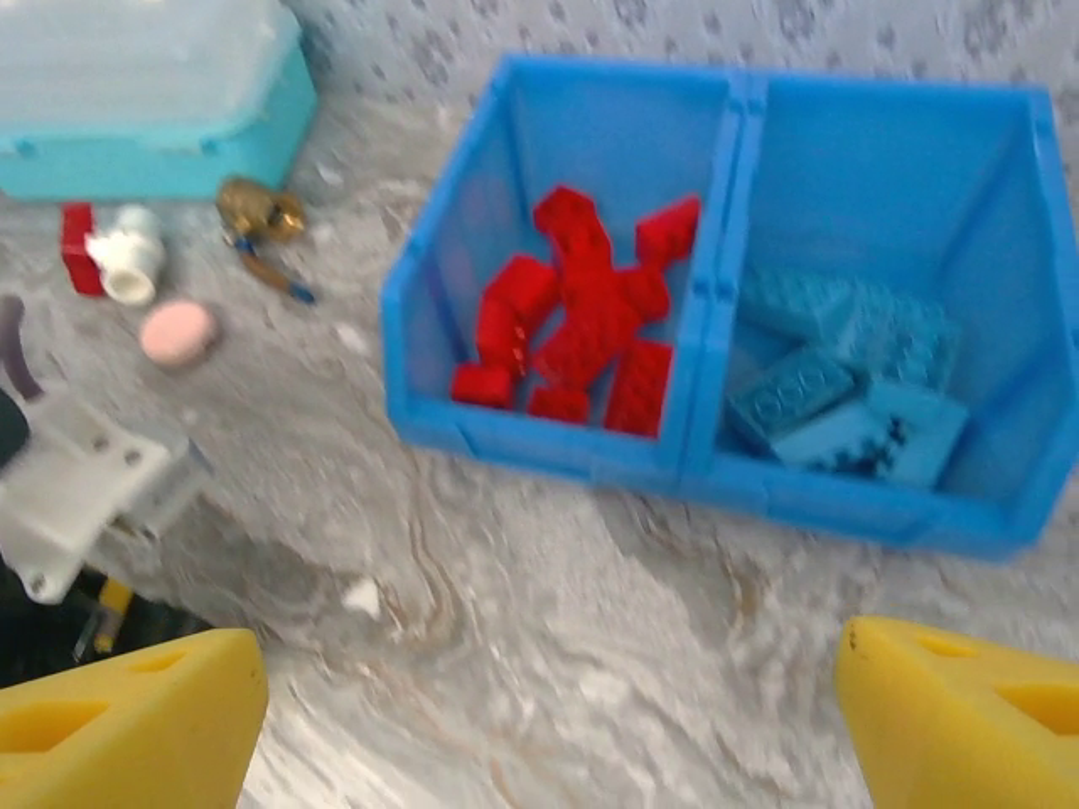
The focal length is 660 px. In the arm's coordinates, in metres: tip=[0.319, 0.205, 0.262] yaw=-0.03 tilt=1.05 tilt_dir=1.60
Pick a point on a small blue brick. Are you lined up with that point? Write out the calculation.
Small blue brick: pixel (806, 380)
Going straight down, the gripper lands at: (605, 793)
Error right in the image ≈ 0.126 m
Error up in the image ≈ 0.195 m
Image right, in the arm's axes = (cos(yaw), sin(yaw)) = (cos(-0.03), sin(-0.03)) = (1.000, -0.030)
Image up, in the arm's axes = (-sin(yaw), cos(yaw)) = (0.030, 1.000)
Move = error right × image right + error up × image up = 0.126 × (1.000, -0.030) + 0.195 × (0.030, 1.000) = (0.132, 0.191) m
Goal = tip + move = (0.319, 0.205) + (0.132, 0.191) = (0.451, 0.396) m
Distance to move = √(0.132² + 0.191²) = 0.232 m
Lined up (within 0.02 m)? 0.232 ≥ 0.02, so no
